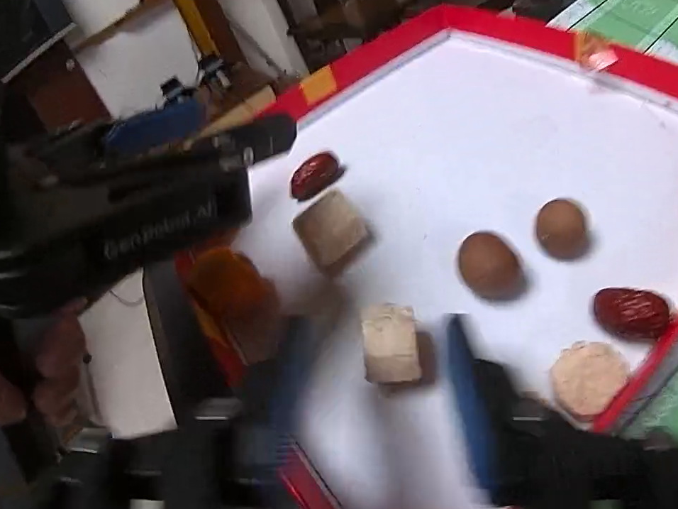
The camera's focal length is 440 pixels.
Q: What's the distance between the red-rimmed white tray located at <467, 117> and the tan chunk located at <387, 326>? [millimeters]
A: About 149 millimeters.
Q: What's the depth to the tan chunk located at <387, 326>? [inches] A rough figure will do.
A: 5 inches from the camera.
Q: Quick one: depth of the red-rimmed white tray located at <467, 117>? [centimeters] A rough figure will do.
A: I'd say 24 centimeters.
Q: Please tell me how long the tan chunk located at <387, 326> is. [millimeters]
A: 26 millimeters, roughly.
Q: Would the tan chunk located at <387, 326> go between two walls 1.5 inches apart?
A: yep
